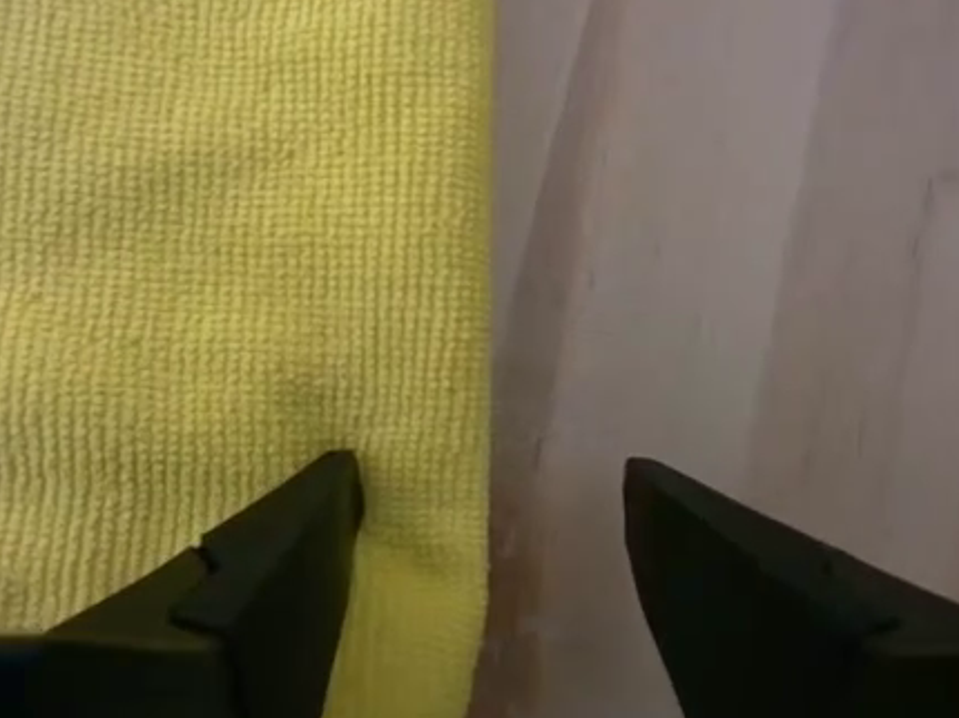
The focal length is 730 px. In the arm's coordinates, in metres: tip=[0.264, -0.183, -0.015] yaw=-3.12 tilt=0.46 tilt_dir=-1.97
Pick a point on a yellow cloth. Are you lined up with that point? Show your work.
Yellow cloth: at (97, 172)
Going straight down, the gripper lands at: (489, 487)
Gap right in the picture ≈ -0.060 m
Gap up in the picture ≈ 0.047 m
Picture right, in the arm's axes = (cos(yaw), sin(yaw)) = (cos(-3.12), sin(-3.12)) = (-1.000, -0.022)
Picture up, in the arm's axes = (-sin(yaw), cos(yaw)) = (0.022, -1.000)
Move = gap right × picture right + gap up × picture up = -0.060 × (-1.000, -0.022) + 0.047 × (0.022, -1.000) = (0.061, -0.046) m
Goal = tip + move = (0.264, -0.183) + (0.061, -0.046) = (0.325, -0.229) m
Distance to move = √(0.061² + (-0.046)²) = 0.076 m
Lined up (within 0.02 m)? 0.076 ≥ 0.02, so no
